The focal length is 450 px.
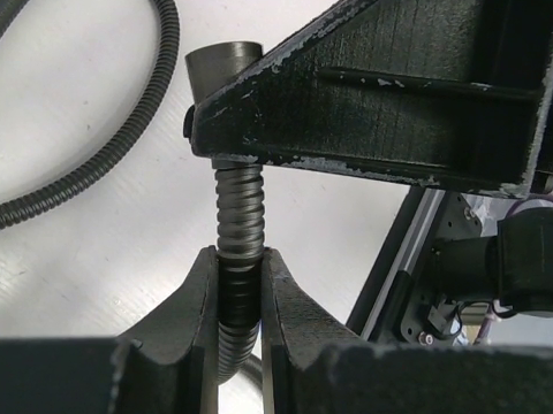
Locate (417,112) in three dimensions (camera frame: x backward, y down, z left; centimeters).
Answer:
(-11.2, -2.3, -3.4)

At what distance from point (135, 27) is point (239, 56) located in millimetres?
236

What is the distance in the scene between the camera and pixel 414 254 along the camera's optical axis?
0.451 m

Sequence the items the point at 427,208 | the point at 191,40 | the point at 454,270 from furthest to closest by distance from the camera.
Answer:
the point at 427,208
the point at 454,270
the point at 191,40

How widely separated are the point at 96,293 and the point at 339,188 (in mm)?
236

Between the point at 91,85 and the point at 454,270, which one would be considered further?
the point at 454,270

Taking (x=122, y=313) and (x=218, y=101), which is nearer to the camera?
(x=218, y=101)

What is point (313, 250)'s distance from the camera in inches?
15.19

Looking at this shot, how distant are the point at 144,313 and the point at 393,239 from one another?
0.265 metres

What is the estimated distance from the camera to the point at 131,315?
10.98 inches

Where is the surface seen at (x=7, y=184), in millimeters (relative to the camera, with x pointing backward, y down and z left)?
(-246, -13, 153)

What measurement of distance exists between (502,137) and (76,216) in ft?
0.774

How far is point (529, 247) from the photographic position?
1.253ft

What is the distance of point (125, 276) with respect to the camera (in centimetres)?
28.0

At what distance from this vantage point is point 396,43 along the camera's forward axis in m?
0.109

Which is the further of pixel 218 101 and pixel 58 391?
pixel 218 101

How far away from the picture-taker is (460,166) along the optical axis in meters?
0.115

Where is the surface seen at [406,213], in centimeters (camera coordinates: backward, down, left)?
(-47.4, 0.7, -13.3)

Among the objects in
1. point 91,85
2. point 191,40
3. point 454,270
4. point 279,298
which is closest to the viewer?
point 279,298

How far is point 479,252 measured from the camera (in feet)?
1.400

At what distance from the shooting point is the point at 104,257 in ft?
0.899

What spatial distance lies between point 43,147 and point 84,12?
0.100 meters

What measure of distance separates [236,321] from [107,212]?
179 millimetres
